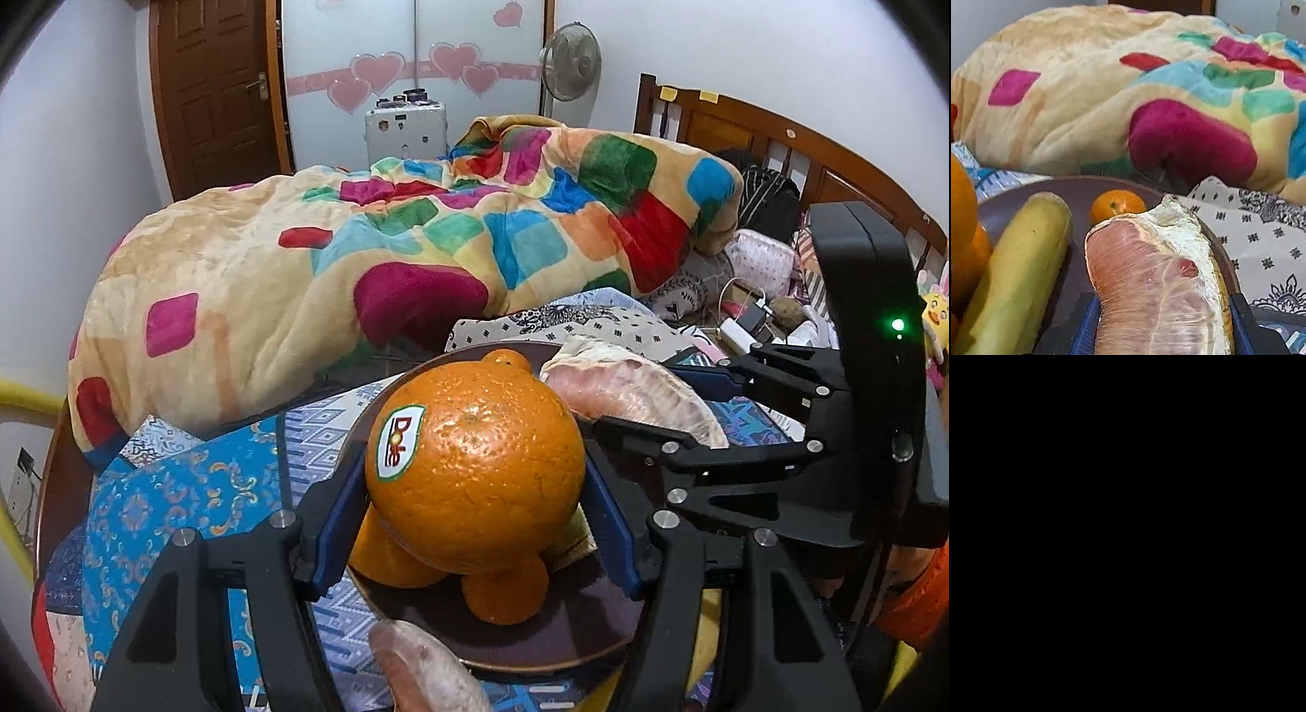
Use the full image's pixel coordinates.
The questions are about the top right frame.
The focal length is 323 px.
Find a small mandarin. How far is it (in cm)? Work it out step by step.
Position in the image: (1118, 205)
Endpoints: (1089, 210), (1141, 197)
Size in pixels = √((1141 - 1089)² + (210 - 197)²) = 54 px
True size ≈ 3.0 cm
Distance = focal length × true size / size in pixels = 323 × 3.0 / 54 = 17.9 cm
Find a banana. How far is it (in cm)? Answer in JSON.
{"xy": [1018, 280], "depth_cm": 13.1}
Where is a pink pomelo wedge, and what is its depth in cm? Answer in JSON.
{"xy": [1158, 348], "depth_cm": 9.6}
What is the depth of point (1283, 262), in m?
0.17
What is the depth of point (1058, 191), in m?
0.21
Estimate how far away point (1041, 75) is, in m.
0.47
